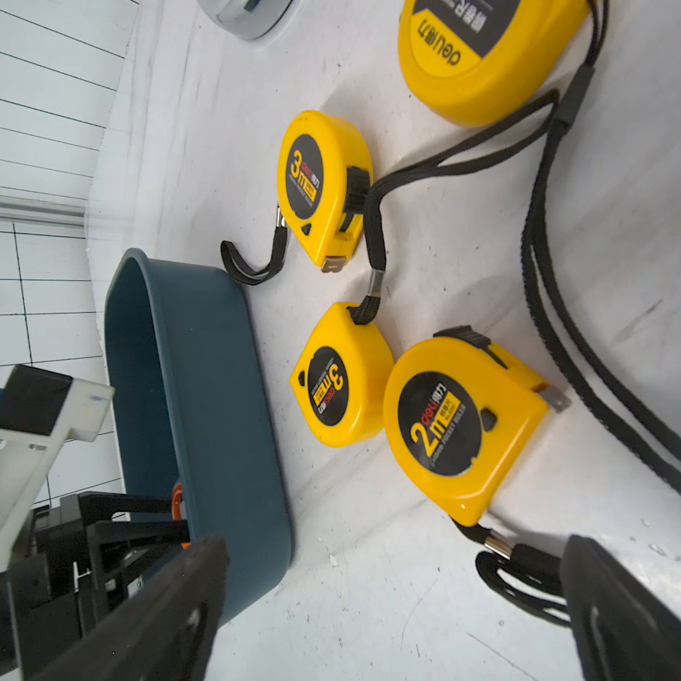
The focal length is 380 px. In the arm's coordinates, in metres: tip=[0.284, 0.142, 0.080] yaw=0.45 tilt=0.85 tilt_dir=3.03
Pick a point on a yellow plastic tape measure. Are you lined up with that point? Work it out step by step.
Yellow plastic tape measure: at (479, 50)
Spot straight below the gripper: (488, 498)
Error right in the picture ≈ 0.000 m
Error up in the picture ≈ 0.130 m
Picture right, in the arm's axes = (cos(yaw), sin(yaw)) = (cos(0.45), sin(0.45)) = (0.900, 0.435)
Picture up, in the arm's axes = (-sin(yaw), cos(yaw)) = (-0.435, 0.900)
Move = error right × picture right + error up × picture up = 0.000 × (0.900, 0.435) + 0.130 × (-0.435, 0.900) = (-0.057, 0.117) m
Goal = tip + move = (0.284, 0.142) + (-0.057, 0.117) = (0.227, 0.259) m
Distance to move = √((-0.057)² + 0.117²) = 0.130 m
Lined up (within 0.02 m)? 0.130 ≥ 0.02, so no
